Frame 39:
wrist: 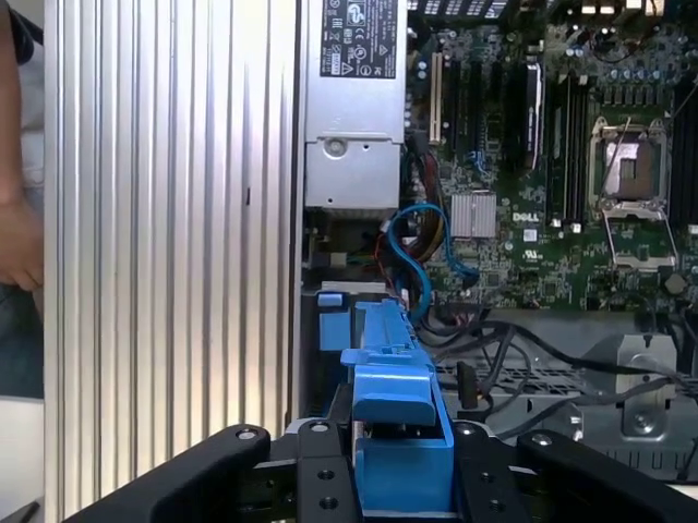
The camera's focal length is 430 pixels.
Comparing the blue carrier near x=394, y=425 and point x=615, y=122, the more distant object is point x=615, y=122.
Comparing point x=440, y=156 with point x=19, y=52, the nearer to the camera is point x=440, y=156.
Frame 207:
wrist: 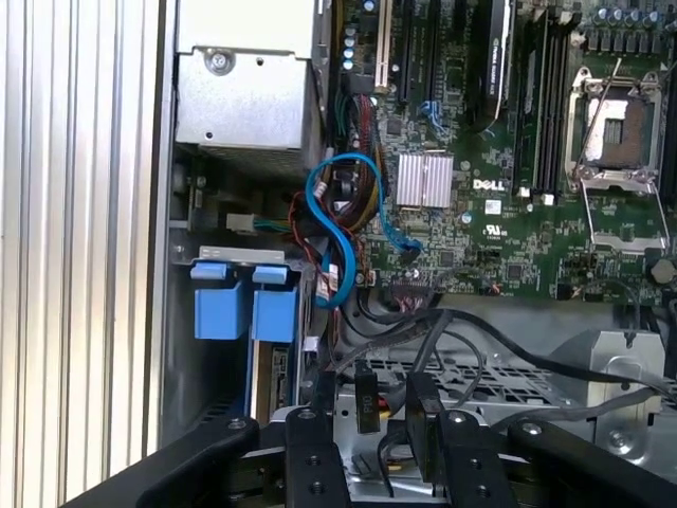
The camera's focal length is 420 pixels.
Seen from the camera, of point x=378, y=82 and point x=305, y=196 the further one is point x=378, y=82.
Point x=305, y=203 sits 270 mm from the camera.
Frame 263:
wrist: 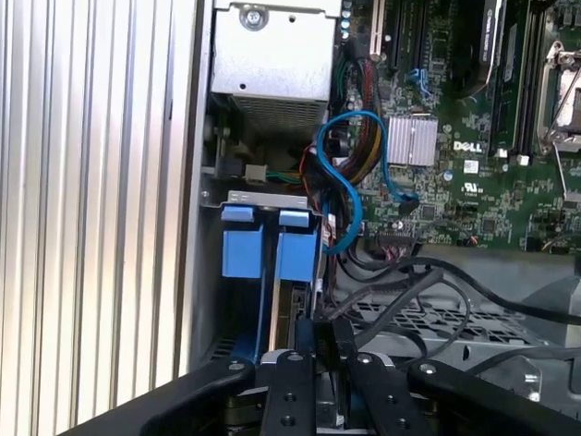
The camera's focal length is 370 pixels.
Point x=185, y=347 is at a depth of 197 mm.
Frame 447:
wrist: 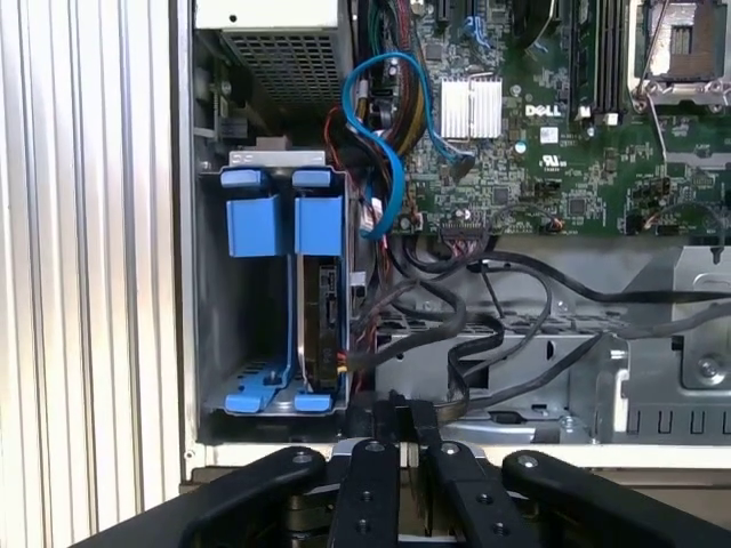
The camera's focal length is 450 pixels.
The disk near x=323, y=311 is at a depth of 214 mm.
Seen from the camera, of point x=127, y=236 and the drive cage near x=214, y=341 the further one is point x=127, y=236.
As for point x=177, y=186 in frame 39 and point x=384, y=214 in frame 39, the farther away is point x=177, y=186 in frame 39.
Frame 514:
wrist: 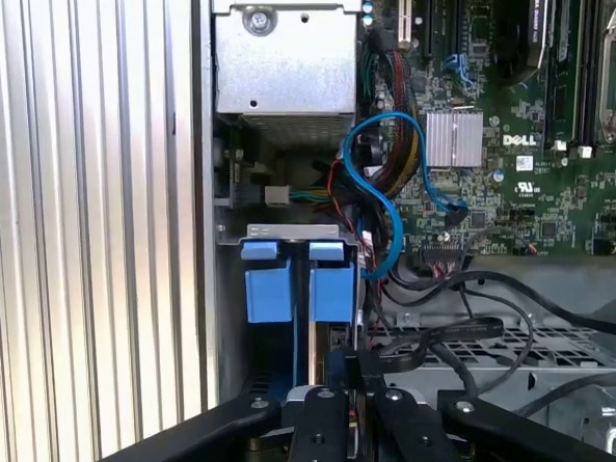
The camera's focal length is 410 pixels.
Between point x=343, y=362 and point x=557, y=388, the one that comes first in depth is point x=343, y=362.
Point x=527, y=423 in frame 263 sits 79 mm from the camera.
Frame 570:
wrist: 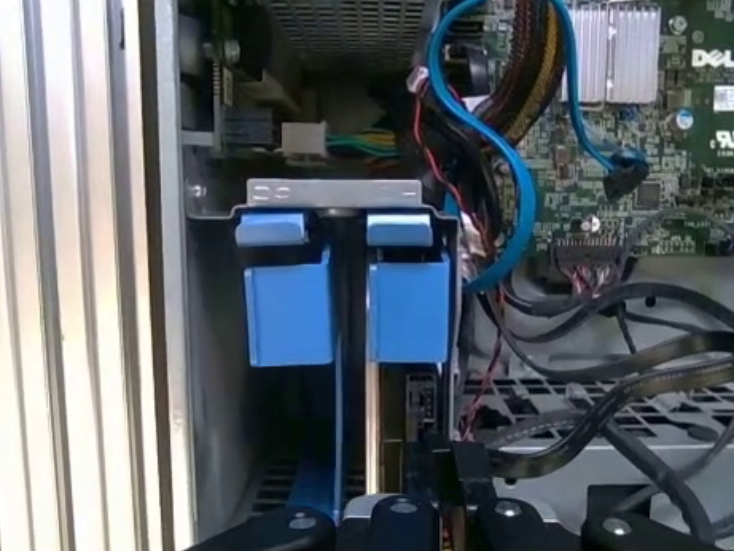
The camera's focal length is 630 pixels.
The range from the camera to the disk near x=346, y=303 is 175 mm.
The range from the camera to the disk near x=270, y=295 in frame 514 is 200 mm.
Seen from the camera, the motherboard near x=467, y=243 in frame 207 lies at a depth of 348 mm.
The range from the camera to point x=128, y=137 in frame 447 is 361 mm.
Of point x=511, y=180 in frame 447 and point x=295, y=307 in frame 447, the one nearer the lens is point x=295, y=307 in frame 447.
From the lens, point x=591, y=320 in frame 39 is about 443 mm away.
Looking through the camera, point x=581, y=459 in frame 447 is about 199 mm away.
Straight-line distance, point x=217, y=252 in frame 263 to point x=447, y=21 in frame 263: 287 mm.
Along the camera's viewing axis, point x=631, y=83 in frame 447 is 329 mm out.
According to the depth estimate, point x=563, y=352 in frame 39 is 444 mm from the camera.
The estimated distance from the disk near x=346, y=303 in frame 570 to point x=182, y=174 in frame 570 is 55 mm.
